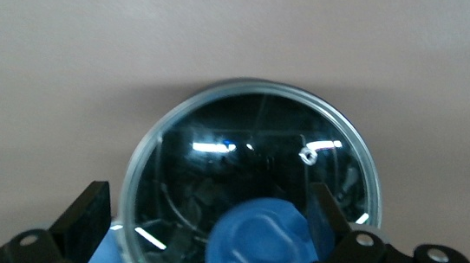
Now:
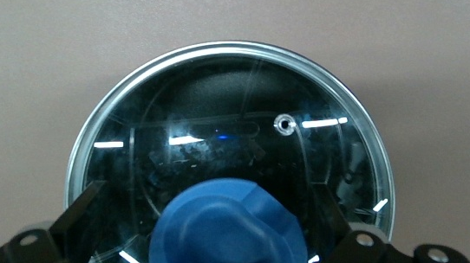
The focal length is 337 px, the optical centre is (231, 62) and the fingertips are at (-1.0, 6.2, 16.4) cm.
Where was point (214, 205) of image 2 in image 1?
[255, 216]
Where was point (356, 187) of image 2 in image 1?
[345, 204]
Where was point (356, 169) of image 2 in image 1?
[349, 190]
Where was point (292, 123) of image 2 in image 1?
[313, 155]
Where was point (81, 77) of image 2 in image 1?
[121, 82]
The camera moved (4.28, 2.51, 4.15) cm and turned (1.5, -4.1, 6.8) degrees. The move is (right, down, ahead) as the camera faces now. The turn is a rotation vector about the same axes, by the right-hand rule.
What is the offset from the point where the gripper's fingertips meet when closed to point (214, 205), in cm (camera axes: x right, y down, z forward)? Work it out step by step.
Match in image 1: (255, 216)
Lens distortion: small
With the camera's turn undone = (255, 216) rotated by (-1.5, 4.1, -6.8) degrees = (299, 223)
Disparity in x = 299 - 214 = 85 px
Pixels from centre = 299 - 231 = 68 px
Depth = (focal length * move right - pixels from centre * move ahead) / disparity = (337 * 4.28 - 68 * 4.15) / 85 = (1442.36 - 282.2) / 85 = 1160.16 / 85 = 13.6 cm
Right of the camera = (x - centre x) * depth / focal length = (214 - 231) * 13.6 / 337 = -0.7 cm
Down from the camera = (y - centre y) * depth / focal length = (205 - 62) * 13.6 / 337 = 5.8 cm
Offset = (right, down, depth) - fingertips = (-0.7, 5.8, 13.6) - (-1.0, 6.2, 16.4) = (0.3, -0.4, -2.8) cm
Between the fingers? maybe
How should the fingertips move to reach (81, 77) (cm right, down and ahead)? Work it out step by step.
Match in image 1: (121, 82)
Lens distortion: small
With the camera's turn undone = (121, 82) rotated by (-1.5, 4.1, -6.8) degrees = (150, 102)
Disparity in x = 150 - 81 = 69 px
Pixels from centre = 150 - 231 = -81 px
Depth = (focal length * move right - pixels from centre * move ahead) / disparity = (337 * 4.28 - (-81) * 4.15) / 69 = (1442.36 - (-336.15)) / 69 = 1778.51 / 69 = 25.8 cm
Right of the camera = (x - centre x) * depth / focal length = (81 - 231) * 25.8 / 337 = -11.5 cm
Down from the camera = (y - centre y) * depth / focal length = (77 - 62) * 25.8 / 337 = 1.1 cm
Offset = (right, down, depth) - fingertips = (-11.5, 1.1, 25.8) - (-1.0, 6.2, 16.4) = (-10.5, -5.1, 9.4) cm
Between the fingers? no
